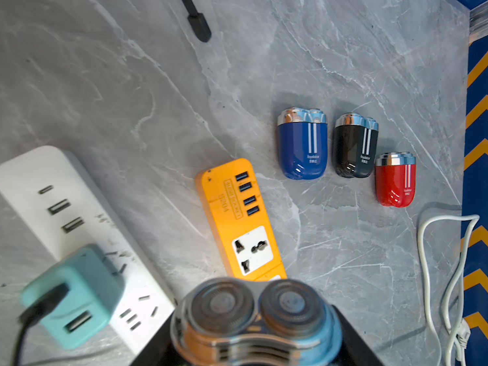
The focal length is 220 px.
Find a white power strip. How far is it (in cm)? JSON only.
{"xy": [44, 183], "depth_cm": 14.6}
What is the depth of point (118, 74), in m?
0.183
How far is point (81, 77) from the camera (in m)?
0.173
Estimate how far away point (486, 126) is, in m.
0.446
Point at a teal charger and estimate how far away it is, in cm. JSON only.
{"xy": [85, 271], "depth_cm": 12.6}
